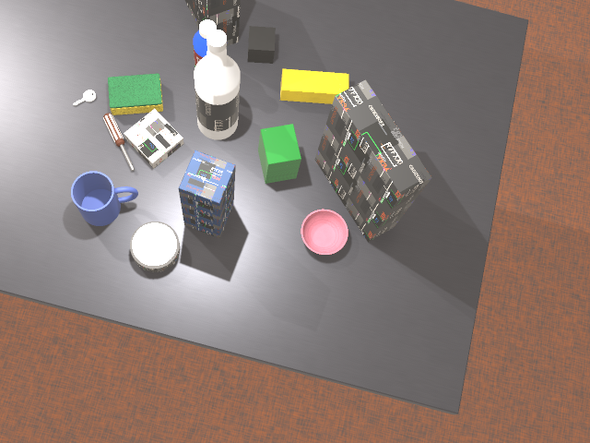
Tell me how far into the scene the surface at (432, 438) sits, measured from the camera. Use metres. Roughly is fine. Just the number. 2.2
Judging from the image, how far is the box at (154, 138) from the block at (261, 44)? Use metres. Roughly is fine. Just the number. 0.3
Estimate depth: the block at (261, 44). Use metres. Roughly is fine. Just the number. 1.4
